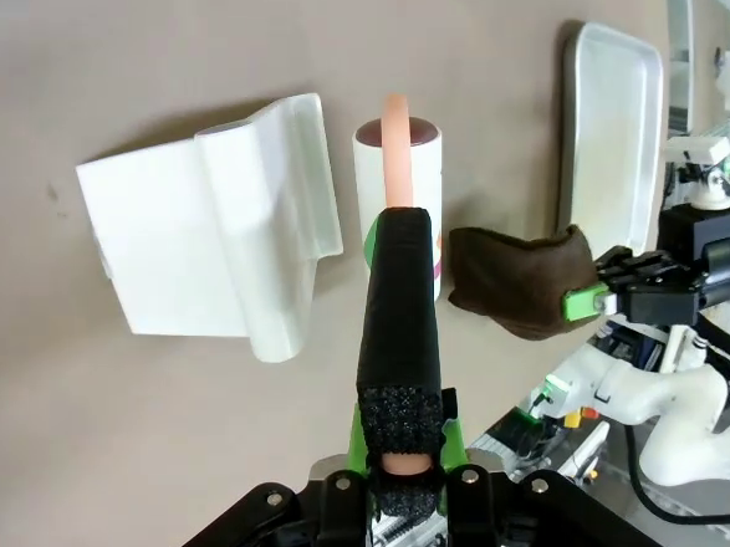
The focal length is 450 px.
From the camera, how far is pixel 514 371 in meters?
0.537

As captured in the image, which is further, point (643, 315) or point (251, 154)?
point (643, 315)

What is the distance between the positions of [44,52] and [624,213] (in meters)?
0.720

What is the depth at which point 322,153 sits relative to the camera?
0.265m

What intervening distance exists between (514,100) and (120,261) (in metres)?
0.351

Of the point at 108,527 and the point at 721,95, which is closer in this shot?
the point at 108,527

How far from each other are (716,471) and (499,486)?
0.799 meters

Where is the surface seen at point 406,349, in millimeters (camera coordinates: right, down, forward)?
(10, 18, 104)

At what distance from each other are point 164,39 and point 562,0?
0.398 meters

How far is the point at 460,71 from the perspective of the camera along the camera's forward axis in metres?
0.333

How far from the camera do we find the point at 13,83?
0.161 meters

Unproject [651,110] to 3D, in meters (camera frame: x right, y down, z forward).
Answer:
(0.441, -0.256, 0.569)

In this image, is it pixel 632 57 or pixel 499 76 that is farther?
pixel 632 57

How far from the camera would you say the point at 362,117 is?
0.295 metres

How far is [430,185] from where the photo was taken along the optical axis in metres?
0.195

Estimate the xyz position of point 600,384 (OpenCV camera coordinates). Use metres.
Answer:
(0.446, 0.210, 0.760)

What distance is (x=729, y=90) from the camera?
1.451 m

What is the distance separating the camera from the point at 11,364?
0.199 metres

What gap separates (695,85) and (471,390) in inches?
62.33

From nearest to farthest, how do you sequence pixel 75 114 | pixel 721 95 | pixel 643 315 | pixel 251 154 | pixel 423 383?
pixel 423 383 → pixel 251 154 → pixel 75 114 → pixel 643 315 → pixel 721 95

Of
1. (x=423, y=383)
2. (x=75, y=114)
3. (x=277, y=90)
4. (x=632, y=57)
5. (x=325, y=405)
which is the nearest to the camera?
(x=423, y=383)

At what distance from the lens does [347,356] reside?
0.355 metres
